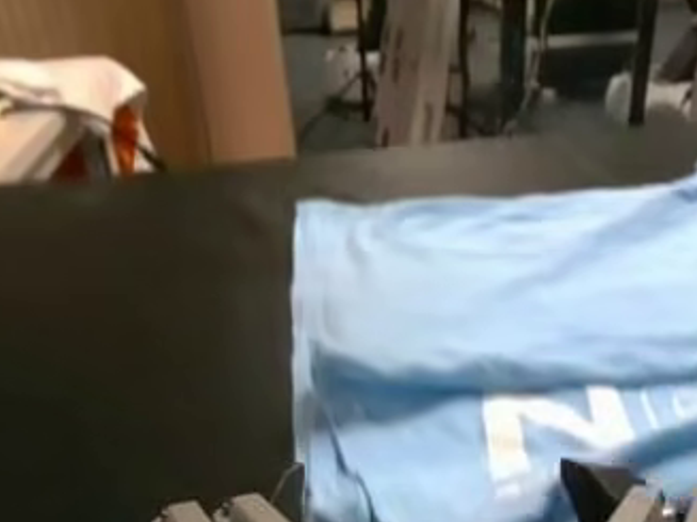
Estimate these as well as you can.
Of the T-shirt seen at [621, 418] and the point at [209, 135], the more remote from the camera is the point at [209, 135].
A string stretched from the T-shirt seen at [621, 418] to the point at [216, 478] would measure 6.5 inches.
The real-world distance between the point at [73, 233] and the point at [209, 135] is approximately 58.0 inches.
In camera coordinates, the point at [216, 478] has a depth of 10.9 inches.
